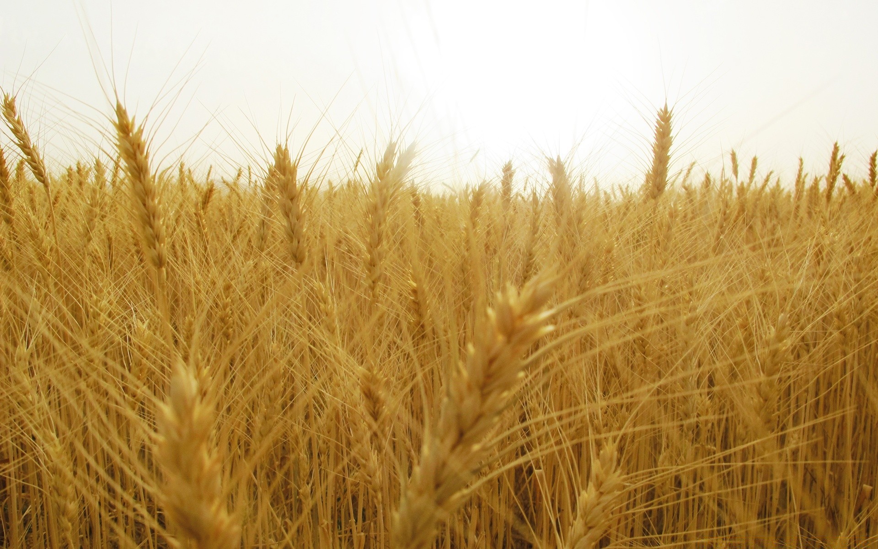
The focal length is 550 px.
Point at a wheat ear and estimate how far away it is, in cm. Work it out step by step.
Location: (381, 211)
Edge pixels: (372, 300), (395, 144)
Apparent size = √((395 − 372)² + (300 − 144)²) = 158 px
Physical size ≈ 8.5 cm
Distance = focal length × physical size ÷ apparent size = 550 × 8.5 ÷ 158 = 29.6 cm
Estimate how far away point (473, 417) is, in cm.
13.2
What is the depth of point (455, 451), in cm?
13.4
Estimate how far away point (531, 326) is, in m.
0.129
